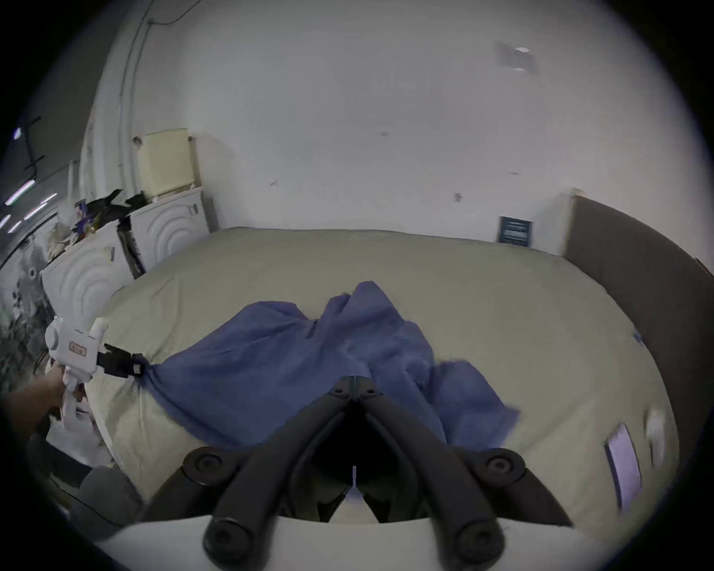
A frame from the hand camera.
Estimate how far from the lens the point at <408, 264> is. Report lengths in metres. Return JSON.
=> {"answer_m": 0.642}
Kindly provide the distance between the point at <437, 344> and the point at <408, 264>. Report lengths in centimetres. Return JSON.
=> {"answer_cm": 33.6}
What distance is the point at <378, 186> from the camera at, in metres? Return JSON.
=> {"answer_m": 0.921}
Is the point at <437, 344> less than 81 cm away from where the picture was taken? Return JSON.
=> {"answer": true}
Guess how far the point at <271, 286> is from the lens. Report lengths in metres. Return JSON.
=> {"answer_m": 0.551}
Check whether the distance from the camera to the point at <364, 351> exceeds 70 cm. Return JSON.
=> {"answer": false}
